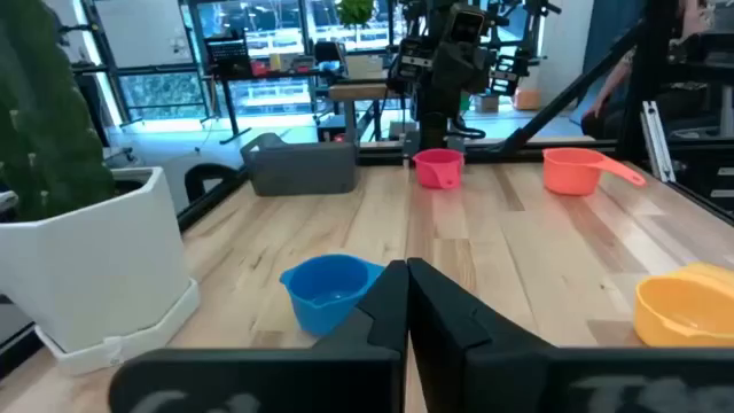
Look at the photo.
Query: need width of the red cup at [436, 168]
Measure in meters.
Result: about 0.076 m
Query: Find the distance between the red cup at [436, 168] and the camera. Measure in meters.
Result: about 0.605 m
